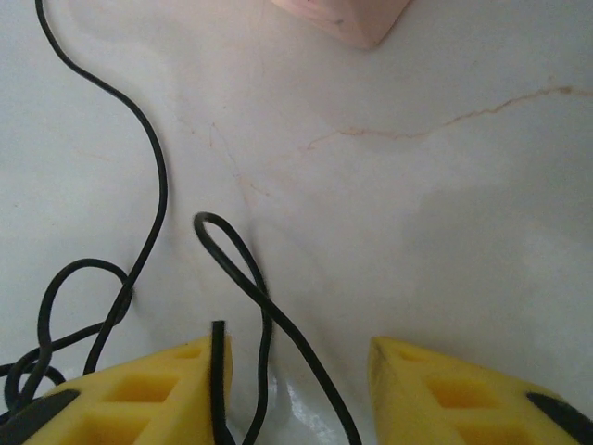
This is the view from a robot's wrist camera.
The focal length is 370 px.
From the lens, point <460, 279> is about 0.091 metres away.
Along the viewing axis, point <508, 104> lies beyond point <501, 391> by 0.023 metres.
The Euclidean distance from point <508, 104> to point <194, 287> measures 0.105 metres.
The estimated depth of point <304, 14> from the camera is 0.099 metres.
